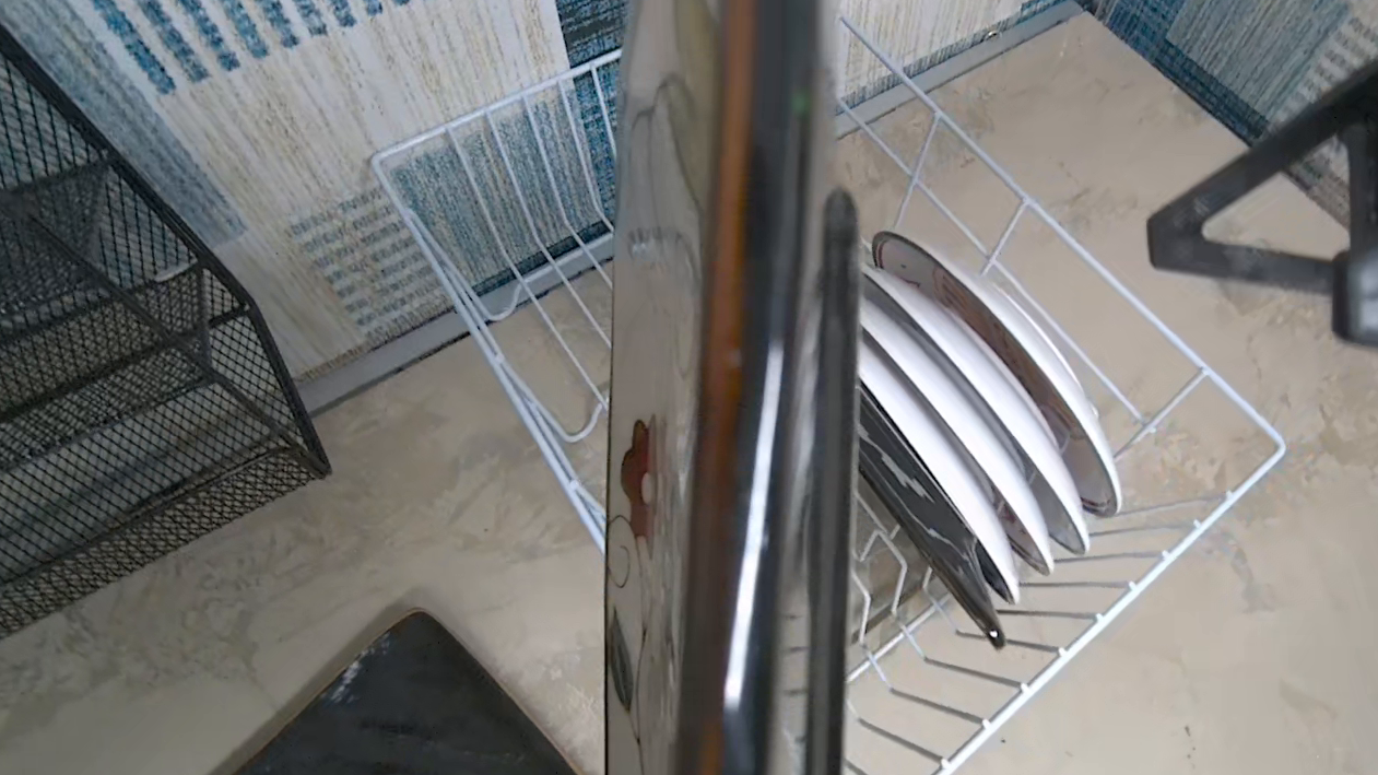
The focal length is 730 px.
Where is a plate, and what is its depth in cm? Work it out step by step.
Position in the image: (960, 414)
Edge pixels: (880, 305), (1052, 554)
Span in the image = sqrt((1052 - 880)^2 + (554 - 305)^2) = 303 px
Real span ≈ 12.7 cm
Distance from the camera = focal length * real span / span in the image = 730 * 12.7 / 303 = 30.6 cm
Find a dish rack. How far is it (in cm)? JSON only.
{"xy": [501, 186], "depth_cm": 50.1}
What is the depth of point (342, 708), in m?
0.404
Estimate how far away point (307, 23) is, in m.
0.372
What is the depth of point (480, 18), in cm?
42.0
